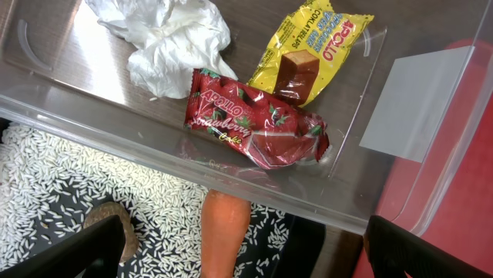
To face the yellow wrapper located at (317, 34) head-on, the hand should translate 54 millimetres right and 61 millimetres up.
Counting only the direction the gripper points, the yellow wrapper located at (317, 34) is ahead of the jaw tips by 131 millimetres.
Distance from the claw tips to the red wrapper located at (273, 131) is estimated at 101 millimetres.
